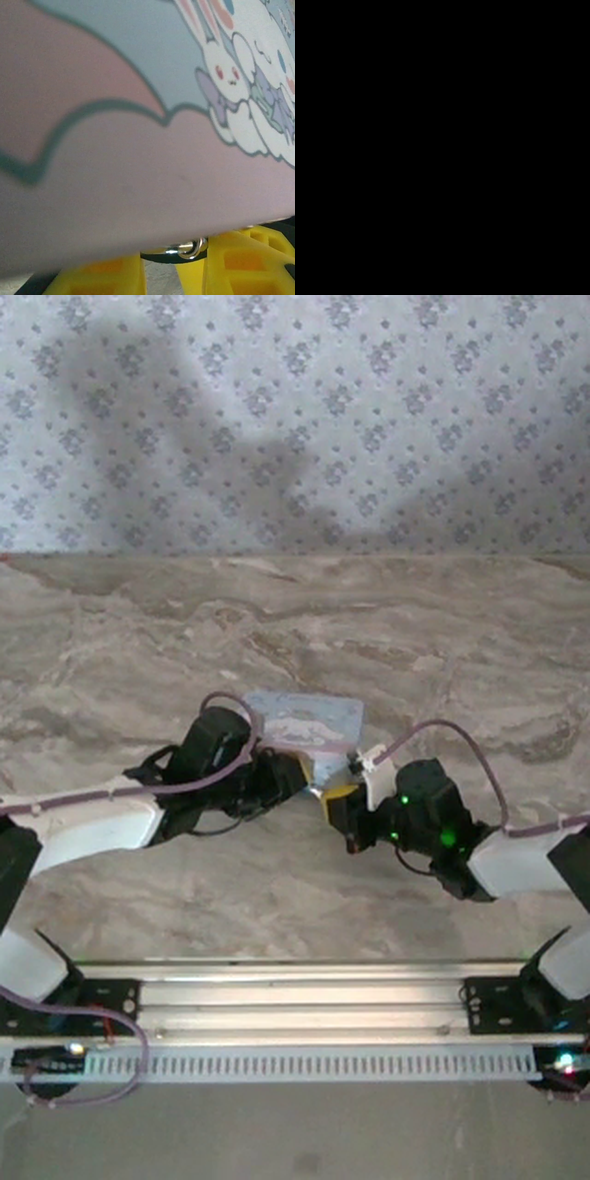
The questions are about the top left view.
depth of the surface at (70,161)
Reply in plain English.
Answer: The surface at (70,161) is at a depth of 0.039 meters.
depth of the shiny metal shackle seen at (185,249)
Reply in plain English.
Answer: The shiny metal shackle seen at (185,249) is at a depth of 0.070 meters.
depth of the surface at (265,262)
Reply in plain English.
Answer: The surface at (265,262) is at a depth of 0.060 meters.
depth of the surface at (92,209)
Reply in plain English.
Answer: The surface at (92,209) is at a depth of 0.039 meters.
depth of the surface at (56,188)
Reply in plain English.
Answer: The surface at (56,188) is at a depth of 0.037 meters.
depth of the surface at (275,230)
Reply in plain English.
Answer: The surface at (275,230) is at a depth of 0.130 meters.
